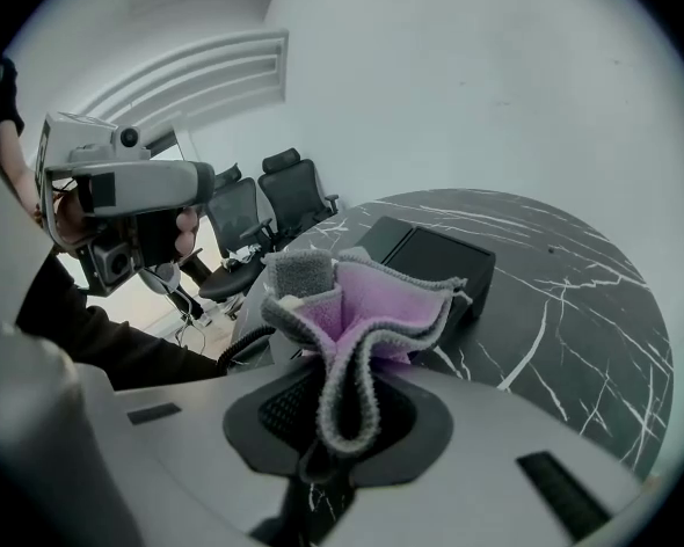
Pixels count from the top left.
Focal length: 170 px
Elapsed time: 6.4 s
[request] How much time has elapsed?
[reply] 6.4 s
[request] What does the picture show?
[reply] A gripper holds a folded cloth near a round, dark marbled table, with someone holding another device at the left.
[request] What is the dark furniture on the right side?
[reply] A marbled table
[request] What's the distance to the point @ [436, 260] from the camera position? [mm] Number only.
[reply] 118
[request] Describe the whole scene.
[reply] A fisheye view shows a gripper pinching a purple and grey cloth beside a black marbled table with a dark box-like object on it. On the left, a person's hand holds a grey and white device fitted with cameras. Black office chairs stand in the background near a pale wall.
